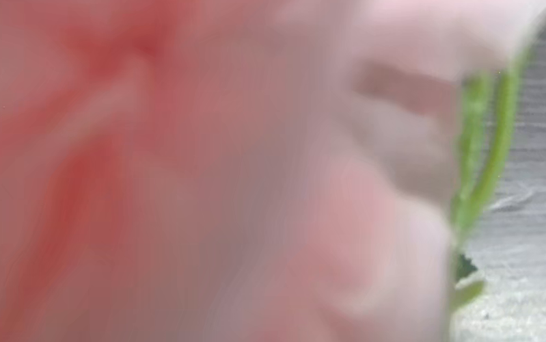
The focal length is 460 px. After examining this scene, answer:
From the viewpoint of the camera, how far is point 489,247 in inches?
4.60

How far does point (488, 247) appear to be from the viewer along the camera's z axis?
117mm

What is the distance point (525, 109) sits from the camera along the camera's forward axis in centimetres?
10.6

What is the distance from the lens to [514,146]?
10.9cm

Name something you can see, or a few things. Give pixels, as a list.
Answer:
- blurred pink bloom [81,117]
